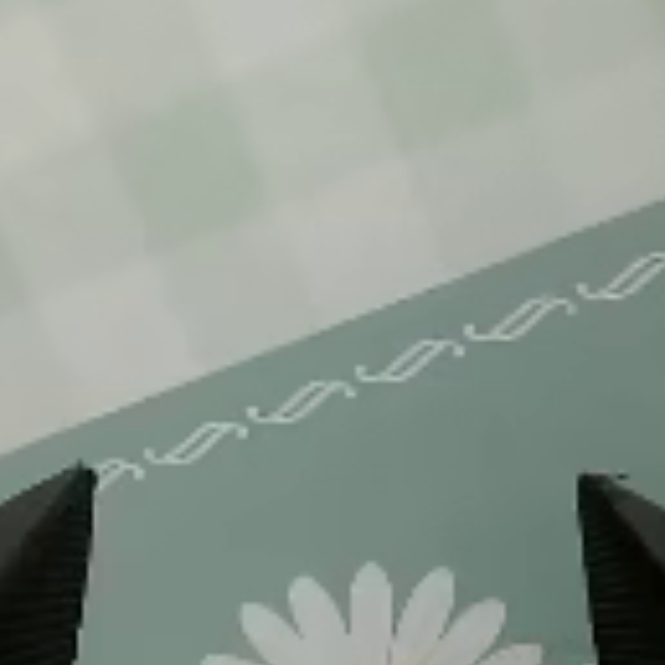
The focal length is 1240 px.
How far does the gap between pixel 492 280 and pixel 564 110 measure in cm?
5.3

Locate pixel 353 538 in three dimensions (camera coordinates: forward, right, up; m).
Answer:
(0.384, 0.006, -0.064)

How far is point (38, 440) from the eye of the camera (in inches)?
15.09

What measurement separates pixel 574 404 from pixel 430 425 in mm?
44

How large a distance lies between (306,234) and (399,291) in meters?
0.032

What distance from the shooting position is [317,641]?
1.289 feet

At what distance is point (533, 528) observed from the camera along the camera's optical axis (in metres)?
0.380

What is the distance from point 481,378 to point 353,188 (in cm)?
6.9

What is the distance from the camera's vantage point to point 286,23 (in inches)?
13.71

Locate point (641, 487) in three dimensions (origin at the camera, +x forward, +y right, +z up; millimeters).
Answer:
(374, 94, -47)

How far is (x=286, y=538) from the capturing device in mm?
386

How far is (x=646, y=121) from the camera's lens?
34.9cm

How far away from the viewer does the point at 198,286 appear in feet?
1.209

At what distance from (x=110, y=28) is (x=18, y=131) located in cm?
4.1

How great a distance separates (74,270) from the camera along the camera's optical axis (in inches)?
14.54

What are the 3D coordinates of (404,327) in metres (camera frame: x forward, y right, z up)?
(0.368, 0.021, 0.002)

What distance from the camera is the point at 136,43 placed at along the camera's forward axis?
0.352 meters

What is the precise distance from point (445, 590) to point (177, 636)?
0.087 m
